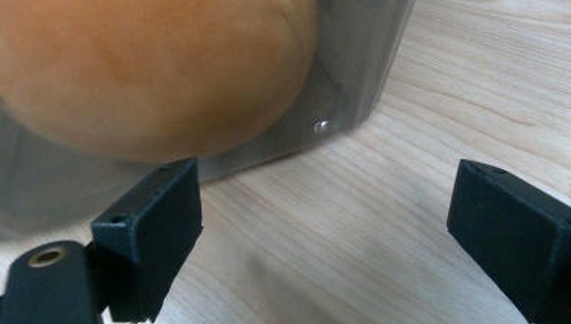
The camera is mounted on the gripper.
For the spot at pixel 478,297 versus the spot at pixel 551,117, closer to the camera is the spot at pixel 478,297.
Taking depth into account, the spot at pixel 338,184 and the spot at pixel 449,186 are 47 millimetres apart.
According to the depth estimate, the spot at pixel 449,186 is 133 millimetres from the camera.
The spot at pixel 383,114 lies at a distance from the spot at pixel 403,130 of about 13 millimetres.
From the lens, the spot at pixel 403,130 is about 151 millimetres away.
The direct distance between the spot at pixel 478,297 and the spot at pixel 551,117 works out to 98 millimetres.
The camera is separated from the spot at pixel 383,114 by 157 millimetres.
